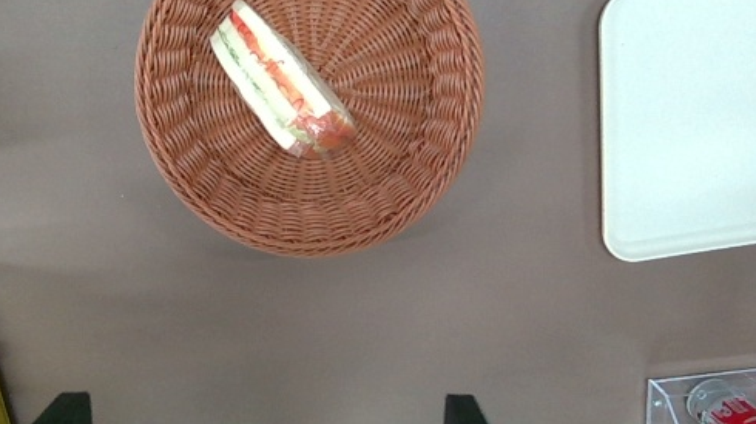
What is the round reddish-brown basket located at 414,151's position relative to the fingertips, in the tool frame?
[A] right 0.10 m, down 0.04 m, forward 0.40 m
[B] right 0.10 m, up 0.04 m, forward 0.40 m
[C] left 0.10 m, down 0.04 m, forward 0.40 m
[D] left 0.10 m, up 0.04 m, forward 0.40 m
Answer: B
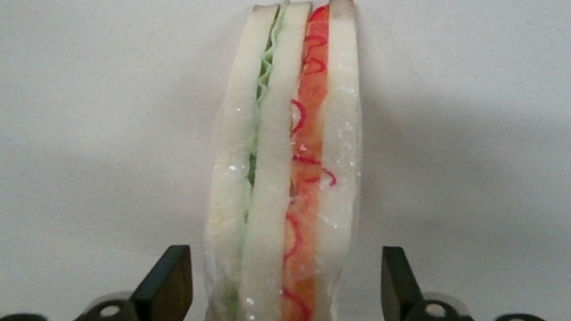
What is the tray located at 500,69's position relative to the fingertips, in the tool frame?
[A] left 0.10 m, down 0.07 m, forward 0.05 m
[B] right 0.10 m, down 0.07 m, forward 0.05 m
[C] left 0.10 m, up 0.07 m, forward 0.05 m
[D] right 0.10 m, up 0.07 m, forward 0.05 m
Answer: D
